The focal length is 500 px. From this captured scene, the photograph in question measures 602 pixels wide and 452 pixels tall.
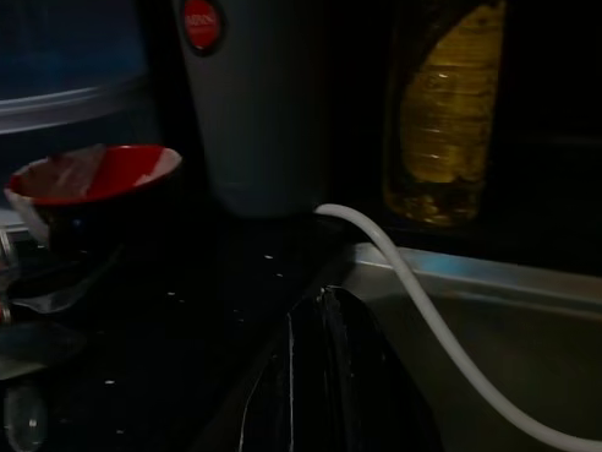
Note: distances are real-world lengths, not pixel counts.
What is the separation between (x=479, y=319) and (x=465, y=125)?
0.482ft

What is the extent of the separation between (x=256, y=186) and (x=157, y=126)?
0.17 metres

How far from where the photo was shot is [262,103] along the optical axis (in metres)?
0.38

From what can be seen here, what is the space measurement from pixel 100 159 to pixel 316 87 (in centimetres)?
19.5

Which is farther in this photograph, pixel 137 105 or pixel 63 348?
pixel 137 105

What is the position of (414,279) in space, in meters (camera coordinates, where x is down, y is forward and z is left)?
(0.040, 0.372, -0.084)

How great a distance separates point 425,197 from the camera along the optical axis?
414 millimetres

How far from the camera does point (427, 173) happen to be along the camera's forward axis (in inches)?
16.10

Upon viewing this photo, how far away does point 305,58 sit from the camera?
374mm

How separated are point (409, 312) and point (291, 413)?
0.32 m

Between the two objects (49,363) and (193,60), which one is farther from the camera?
(193,60)

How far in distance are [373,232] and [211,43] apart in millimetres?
189

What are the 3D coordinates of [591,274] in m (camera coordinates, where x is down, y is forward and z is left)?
(0.034, 0.351, -0.203)

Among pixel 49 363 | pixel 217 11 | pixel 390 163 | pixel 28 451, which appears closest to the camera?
pixel 28 451

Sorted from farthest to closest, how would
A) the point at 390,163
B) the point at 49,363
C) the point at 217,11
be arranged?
1. the point at 390,163
2. the point at 217,11
3. the point at 49,363

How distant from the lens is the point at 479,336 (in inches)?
14.79

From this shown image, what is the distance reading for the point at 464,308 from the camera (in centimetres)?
37.5

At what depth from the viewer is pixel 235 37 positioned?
35.8 centimetres

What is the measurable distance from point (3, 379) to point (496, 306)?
0.32 m

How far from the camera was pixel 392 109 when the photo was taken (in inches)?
16.05

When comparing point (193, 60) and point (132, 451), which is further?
point (193, 60)

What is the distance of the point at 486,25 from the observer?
0.35 m

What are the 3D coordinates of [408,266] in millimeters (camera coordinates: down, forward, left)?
(30, 378, -81)
